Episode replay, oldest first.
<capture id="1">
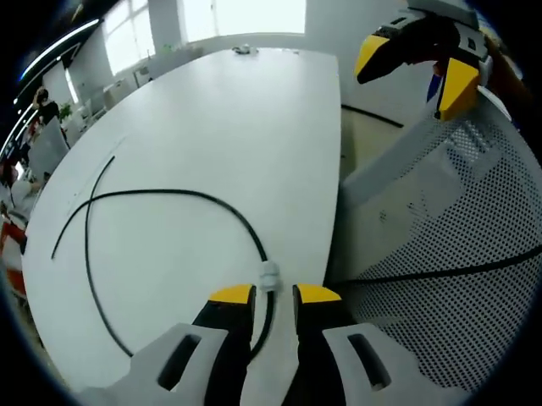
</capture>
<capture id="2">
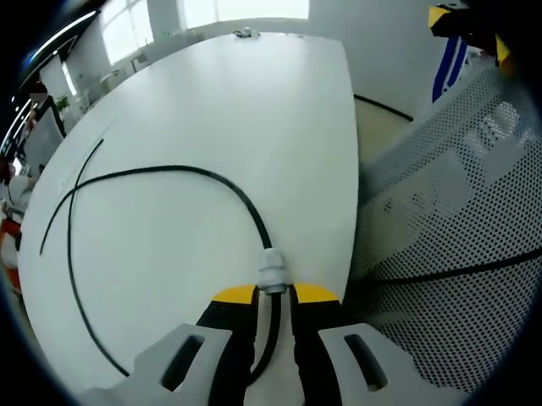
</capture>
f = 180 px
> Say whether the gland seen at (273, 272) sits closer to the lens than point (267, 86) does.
Yep.
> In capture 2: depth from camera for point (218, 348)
1.8 inches or so.
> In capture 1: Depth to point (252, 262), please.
Close to 7.7 inches.
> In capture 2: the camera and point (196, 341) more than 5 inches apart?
Nope.
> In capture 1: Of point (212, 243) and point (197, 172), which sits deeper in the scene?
Point (197, 172) is deeper.
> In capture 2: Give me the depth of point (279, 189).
Around 7.3 inches.
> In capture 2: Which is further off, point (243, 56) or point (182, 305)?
That's point (243, 56).
